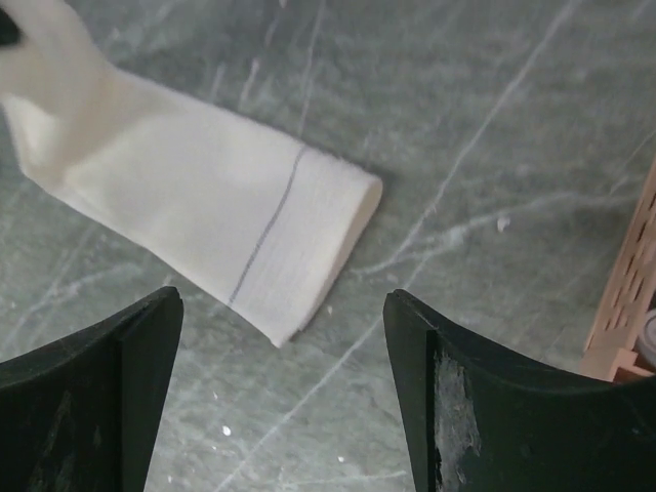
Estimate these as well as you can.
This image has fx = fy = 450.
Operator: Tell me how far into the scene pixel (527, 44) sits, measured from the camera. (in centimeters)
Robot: approx. 34.4 cm
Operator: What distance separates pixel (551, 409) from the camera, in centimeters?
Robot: approx. 5.1 cm
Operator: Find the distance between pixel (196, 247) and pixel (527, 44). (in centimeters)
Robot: approx. 31.8 cm
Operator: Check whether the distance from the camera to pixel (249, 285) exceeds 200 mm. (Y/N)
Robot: Y
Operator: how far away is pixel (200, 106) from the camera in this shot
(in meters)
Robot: approx. 0.442 m
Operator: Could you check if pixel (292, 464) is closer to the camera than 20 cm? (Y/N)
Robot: N
